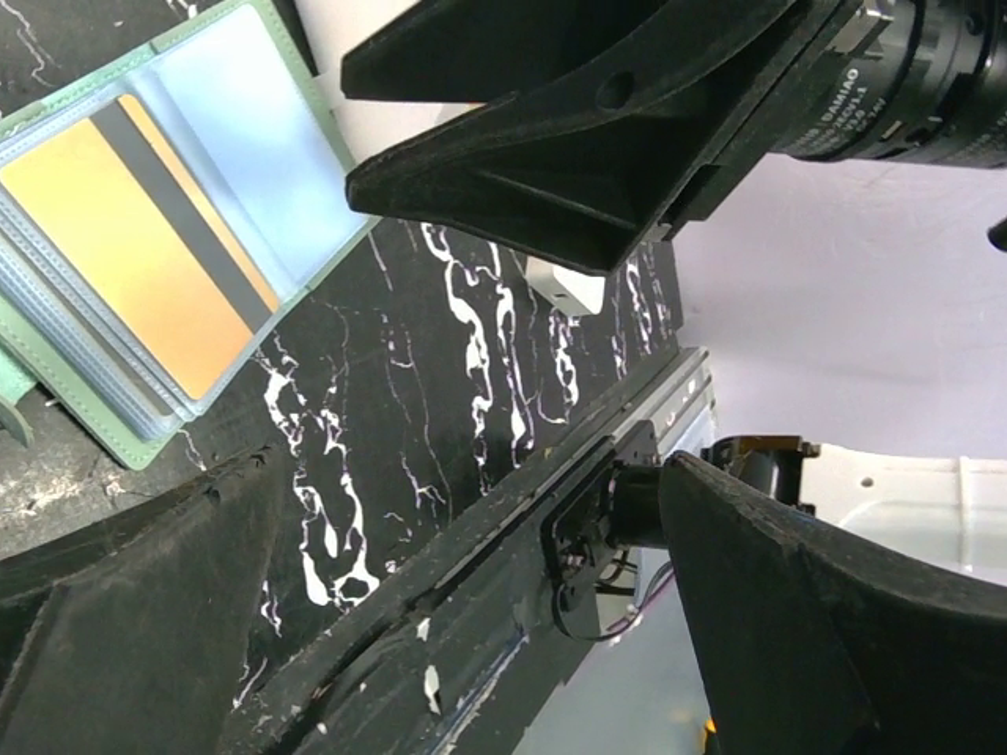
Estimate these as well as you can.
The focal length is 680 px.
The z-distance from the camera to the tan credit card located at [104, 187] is 8 inches.
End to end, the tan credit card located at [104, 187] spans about 3 inches.
